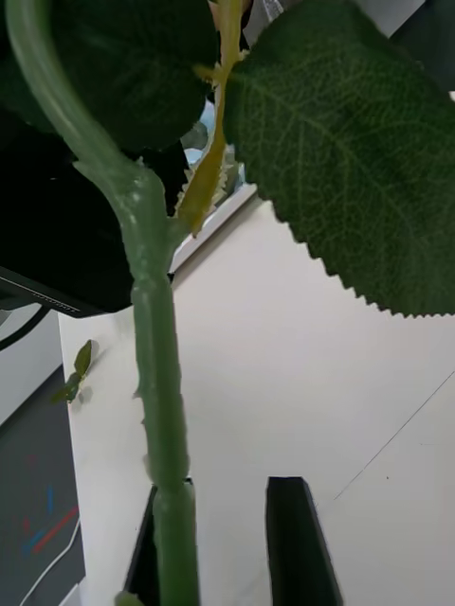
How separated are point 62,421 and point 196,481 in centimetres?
209.5

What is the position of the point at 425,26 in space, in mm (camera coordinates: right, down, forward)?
(1359, -1873, 2477)

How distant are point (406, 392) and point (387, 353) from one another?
40 millimetres

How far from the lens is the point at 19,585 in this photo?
154.6 cm

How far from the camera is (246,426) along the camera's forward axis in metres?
0.36

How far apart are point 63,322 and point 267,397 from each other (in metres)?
0.67

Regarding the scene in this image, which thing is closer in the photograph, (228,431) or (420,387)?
(420,387)

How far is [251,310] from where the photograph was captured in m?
0.47

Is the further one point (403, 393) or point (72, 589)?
point (72, 589)

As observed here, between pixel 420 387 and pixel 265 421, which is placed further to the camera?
pixel 265 421

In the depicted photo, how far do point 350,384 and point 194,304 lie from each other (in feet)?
0.97

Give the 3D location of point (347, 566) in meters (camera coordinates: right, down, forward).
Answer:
(0.082, 0.173, 0.243)

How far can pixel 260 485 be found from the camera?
316mm

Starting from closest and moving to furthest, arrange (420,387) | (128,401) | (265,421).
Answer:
(420,387)
(265,421)
(128,401)

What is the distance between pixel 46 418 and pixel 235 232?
2168 millimetres

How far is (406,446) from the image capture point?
26.6 cm

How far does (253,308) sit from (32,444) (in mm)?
2265

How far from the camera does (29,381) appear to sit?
8.404 ft

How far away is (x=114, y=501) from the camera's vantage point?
41.1cm

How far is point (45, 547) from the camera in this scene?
5.214 feet

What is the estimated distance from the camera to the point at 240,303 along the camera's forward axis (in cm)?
49.8

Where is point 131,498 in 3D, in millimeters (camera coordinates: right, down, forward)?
(-98, 209, 397)

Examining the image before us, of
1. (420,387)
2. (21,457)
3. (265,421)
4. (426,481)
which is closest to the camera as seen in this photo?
(426,481)
